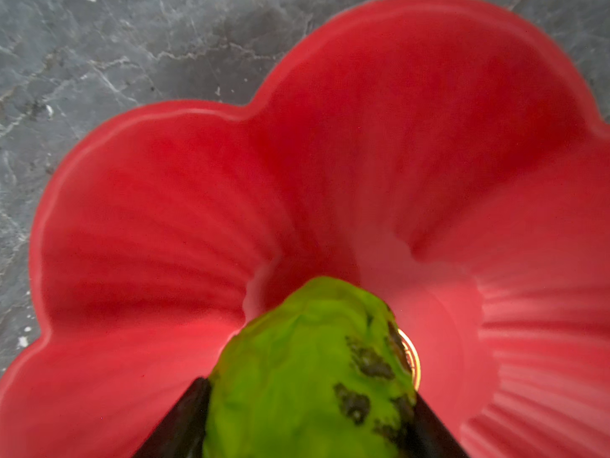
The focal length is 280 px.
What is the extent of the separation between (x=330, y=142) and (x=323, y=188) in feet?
0.064

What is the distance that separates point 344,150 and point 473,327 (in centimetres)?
10.2

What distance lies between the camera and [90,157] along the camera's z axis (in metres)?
0.074

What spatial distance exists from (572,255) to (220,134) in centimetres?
12.2

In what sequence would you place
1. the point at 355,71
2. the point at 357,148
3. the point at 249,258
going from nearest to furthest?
the point at 355,71 → the point at 357,148 → the point at 249,258

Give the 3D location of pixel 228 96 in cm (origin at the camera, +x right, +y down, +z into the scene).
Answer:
(-3.2, -5.2, 11.8)

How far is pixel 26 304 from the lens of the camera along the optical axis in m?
0.139

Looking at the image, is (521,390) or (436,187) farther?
(521,390)

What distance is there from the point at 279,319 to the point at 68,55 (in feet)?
0.434

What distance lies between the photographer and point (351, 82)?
0.245 feet

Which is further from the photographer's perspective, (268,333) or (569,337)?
(569,337)

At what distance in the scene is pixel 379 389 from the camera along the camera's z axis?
7.0 cm

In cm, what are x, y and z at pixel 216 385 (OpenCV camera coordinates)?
(-2.5, 4.2, 8.0)

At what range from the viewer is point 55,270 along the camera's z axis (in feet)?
0.270

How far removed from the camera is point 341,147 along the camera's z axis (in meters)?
0.092

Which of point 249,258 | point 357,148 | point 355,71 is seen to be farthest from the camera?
point 249,258

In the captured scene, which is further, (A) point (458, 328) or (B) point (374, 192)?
(A) point (458, 328)

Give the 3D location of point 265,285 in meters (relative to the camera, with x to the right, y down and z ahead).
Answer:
(-0.018, 0.024, 0.130)

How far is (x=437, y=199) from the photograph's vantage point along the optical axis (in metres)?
0.106

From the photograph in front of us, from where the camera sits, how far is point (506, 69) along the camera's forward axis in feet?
0.227

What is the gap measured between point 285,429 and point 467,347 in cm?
10.7

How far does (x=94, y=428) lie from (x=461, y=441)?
0.167m

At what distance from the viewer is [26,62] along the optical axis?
0.118m
